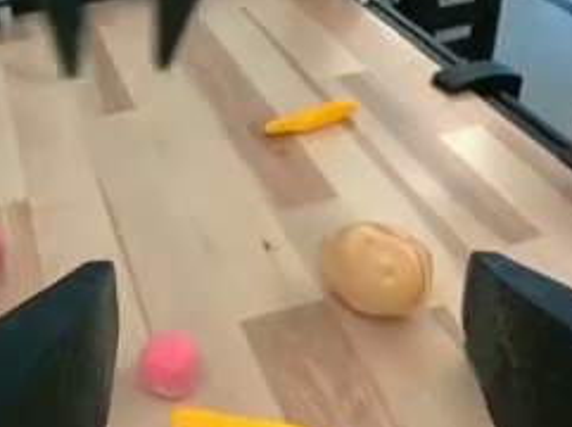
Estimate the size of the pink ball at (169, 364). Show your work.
Actual size ~ 2.8 cm
Endpoints: (169, 333), (169, 397)
Apparent size = 397 - 333 = 64 px
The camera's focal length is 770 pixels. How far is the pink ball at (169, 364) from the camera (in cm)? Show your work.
Depth = focal length * actual size / apparent size = 770 * 2.8 / 64 = 33.7 cm
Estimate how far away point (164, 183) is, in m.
0.480
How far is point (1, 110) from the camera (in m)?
0.570
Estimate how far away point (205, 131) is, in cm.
53.0
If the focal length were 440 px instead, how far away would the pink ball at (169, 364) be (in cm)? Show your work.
Depth = focal length * actual size / apparent size = 440 * 2.8 / 64 = 19.2 cm
